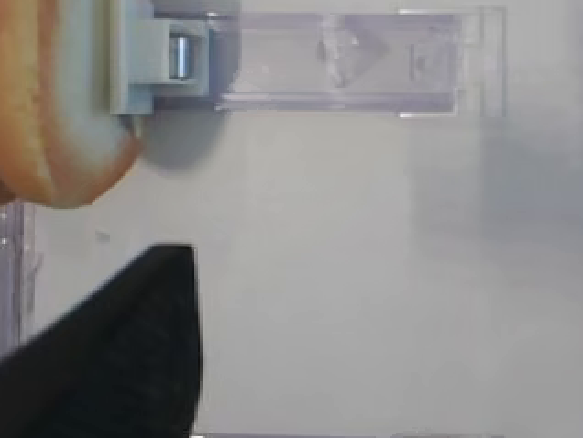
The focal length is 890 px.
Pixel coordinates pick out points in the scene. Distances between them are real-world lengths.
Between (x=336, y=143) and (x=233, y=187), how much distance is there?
0.127ft

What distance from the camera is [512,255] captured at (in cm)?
30.1

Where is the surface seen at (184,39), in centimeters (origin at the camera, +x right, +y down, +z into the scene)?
(-3.4, -5.7, 28.7)

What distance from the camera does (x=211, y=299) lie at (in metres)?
0.322

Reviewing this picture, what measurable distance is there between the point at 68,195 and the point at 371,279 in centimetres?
10.8

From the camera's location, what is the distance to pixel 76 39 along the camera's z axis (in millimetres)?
241

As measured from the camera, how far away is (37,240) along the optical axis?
331 millimetres

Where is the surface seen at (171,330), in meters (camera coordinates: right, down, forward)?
(-0.014, 0.013, 0.113)

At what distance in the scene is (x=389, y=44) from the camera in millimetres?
299

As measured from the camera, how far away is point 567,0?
286 millimetres

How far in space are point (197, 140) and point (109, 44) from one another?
60 millimetres

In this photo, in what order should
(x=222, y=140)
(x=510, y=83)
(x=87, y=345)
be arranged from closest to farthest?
(x=87, y=345) → (x=510, y=83) → (x=222, y=140)

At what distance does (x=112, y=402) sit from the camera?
0.315 ft

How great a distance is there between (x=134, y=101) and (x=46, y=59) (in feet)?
0.213

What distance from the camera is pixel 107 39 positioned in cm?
26.2

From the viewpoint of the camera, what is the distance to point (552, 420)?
0.306 m

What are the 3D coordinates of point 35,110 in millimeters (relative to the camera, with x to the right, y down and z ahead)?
(-61, -27, 226)

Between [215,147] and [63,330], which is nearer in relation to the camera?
[63,330]

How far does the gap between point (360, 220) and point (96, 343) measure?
0.716ft

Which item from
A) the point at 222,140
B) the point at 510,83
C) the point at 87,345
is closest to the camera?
the point at 87,345

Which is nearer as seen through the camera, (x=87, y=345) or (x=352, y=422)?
(x=87, y=345)

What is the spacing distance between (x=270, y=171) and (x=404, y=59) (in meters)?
0.060

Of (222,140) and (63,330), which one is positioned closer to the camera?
(63,330)
